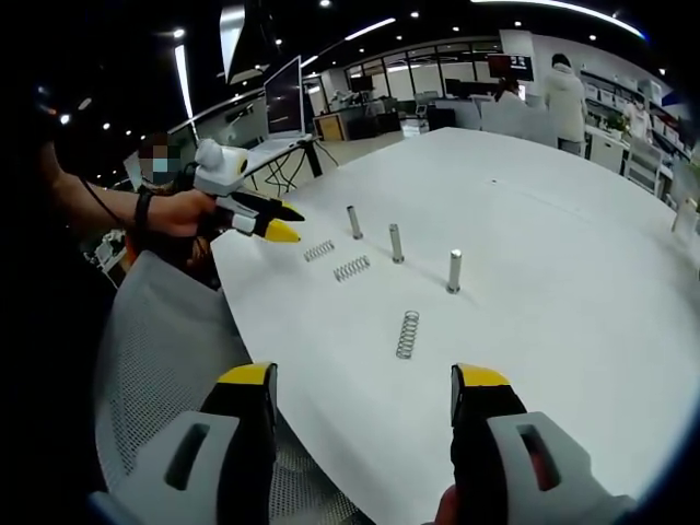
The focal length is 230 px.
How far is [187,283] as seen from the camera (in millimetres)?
312

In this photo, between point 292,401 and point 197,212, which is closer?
point 292,401

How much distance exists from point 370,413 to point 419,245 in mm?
246

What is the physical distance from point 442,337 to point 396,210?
10.97 inches

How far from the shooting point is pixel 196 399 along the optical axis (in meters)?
0.183

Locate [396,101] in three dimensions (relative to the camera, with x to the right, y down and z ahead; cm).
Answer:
(88.6, -394.1, 441.6)

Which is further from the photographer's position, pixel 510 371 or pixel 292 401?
pixel 292 401

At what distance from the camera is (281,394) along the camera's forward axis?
0.213 metres

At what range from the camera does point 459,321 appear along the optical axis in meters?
0.234

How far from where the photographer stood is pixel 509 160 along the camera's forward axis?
0.549 m

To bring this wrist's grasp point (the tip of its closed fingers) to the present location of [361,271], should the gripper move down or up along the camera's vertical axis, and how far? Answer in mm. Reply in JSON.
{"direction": "up", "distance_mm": 56}

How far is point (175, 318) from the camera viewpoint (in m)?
0.247

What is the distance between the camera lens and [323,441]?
0.169m

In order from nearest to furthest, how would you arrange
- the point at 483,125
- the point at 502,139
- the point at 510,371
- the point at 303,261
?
1. the point at 510,371
2. the point at 303,261
3. the point at 502,139
4. the point at 483,125

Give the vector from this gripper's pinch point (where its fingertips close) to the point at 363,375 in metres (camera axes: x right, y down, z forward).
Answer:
(0.001, 0.047, 0.089)

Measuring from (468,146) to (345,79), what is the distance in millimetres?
5781

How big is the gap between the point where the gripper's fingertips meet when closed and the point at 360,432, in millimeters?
99

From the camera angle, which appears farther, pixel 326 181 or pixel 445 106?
pixel 445 106

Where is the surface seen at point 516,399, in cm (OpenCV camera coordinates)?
(6.1, 5.1, 6.3)

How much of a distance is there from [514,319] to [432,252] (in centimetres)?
15.5

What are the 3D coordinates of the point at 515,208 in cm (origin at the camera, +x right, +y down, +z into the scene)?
(30.0, -11.3, 36.1)

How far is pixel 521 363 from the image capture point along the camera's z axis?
175 millimetres

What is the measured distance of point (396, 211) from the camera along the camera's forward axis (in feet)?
1.417

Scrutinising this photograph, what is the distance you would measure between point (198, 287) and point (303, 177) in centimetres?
299.9

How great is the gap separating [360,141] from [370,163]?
4.245 m

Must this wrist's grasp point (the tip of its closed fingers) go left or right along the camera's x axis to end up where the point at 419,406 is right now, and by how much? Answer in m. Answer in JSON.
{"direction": "right", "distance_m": 0.051}

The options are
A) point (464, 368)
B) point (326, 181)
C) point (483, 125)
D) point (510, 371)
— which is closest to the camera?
point (464, 368)
